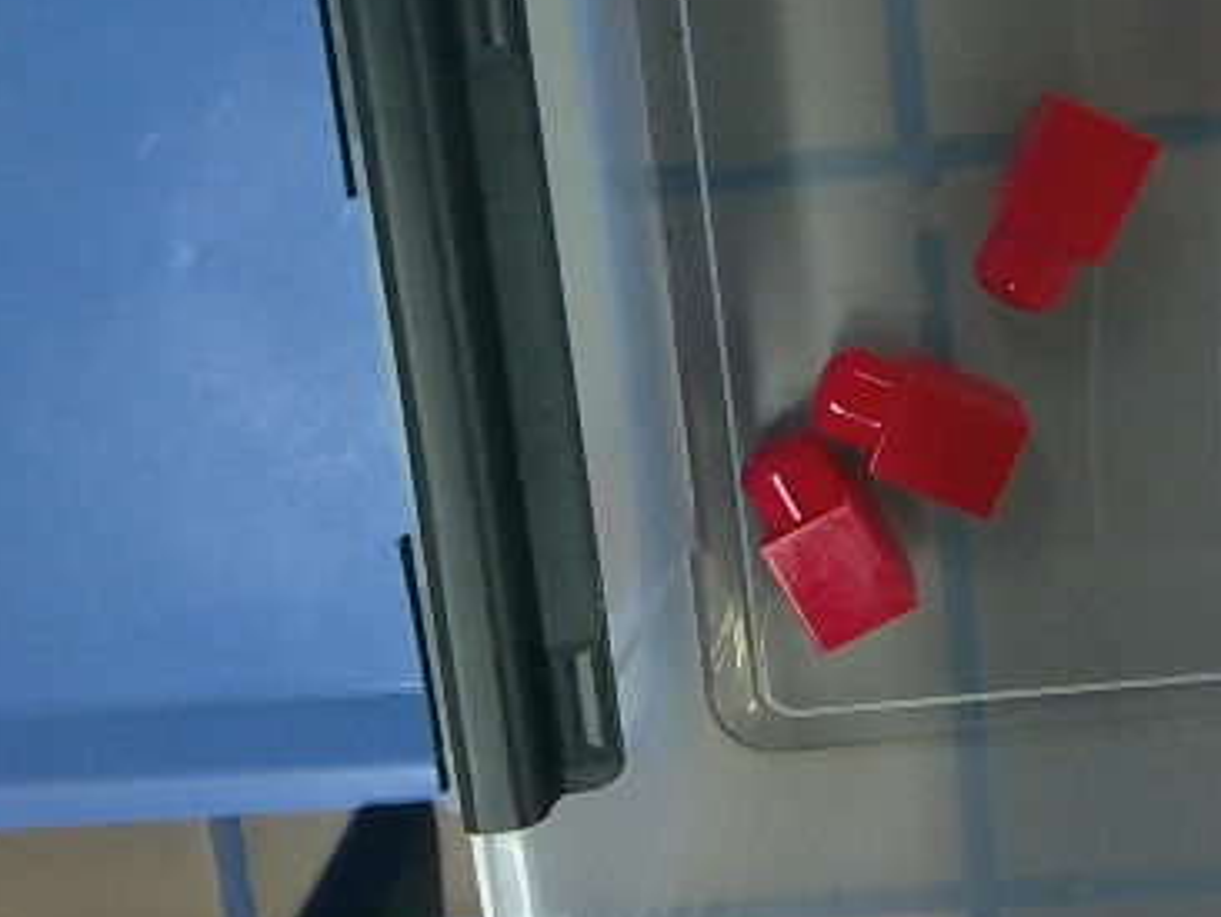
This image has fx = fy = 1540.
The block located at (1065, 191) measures 34 mm across.
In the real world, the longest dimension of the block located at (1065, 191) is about 58 mm.
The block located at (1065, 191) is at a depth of 412 mm.
